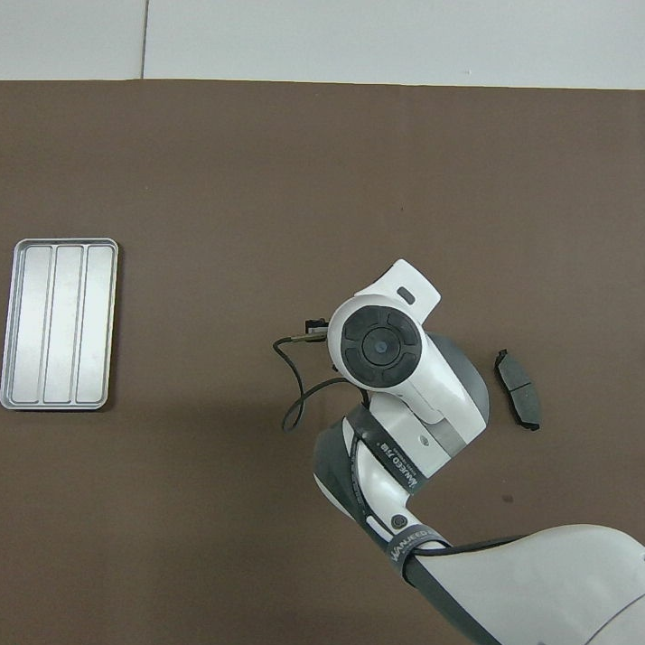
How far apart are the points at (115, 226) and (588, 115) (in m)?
0.717
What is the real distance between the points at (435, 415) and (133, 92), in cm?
71.0
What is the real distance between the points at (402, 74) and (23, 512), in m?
0.815
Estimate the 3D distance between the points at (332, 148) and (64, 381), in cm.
50.2
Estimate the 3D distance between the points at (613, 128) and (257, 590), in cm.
83.0
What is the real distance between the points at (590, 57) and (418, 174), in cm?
32.3
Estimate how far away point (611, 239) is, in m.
0.898
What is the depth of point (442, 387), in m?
0.552
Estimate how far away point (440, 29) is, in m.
0.950
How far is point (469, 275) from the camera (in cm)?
89.2
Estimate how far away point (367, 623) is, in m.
0.822
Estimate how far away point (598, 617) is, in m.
0.391
